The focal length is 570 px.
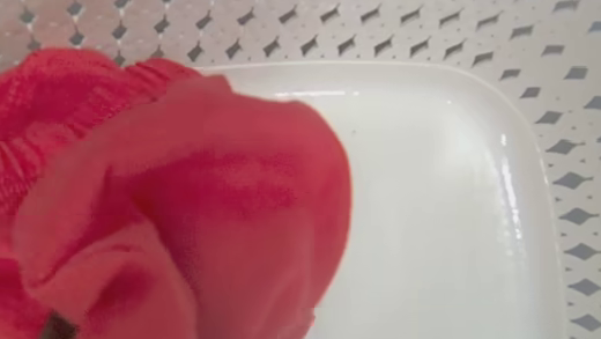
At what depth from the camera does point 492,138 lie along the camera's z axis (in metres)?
0.25

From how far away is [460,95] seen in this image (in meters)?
0.24

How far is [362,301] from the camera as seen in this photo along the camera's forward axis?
0.750 feet

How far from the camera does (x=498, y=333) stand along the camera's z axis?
24.6 cm

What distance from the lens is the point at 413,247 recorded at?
237mm

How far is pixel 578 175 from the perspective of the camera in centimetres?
24.0

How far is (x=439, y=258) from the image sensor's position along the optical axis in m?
0.24

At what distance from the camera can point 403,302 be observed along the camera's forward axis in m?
0.23

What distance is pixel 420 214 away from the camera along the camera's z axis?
0.24 metres
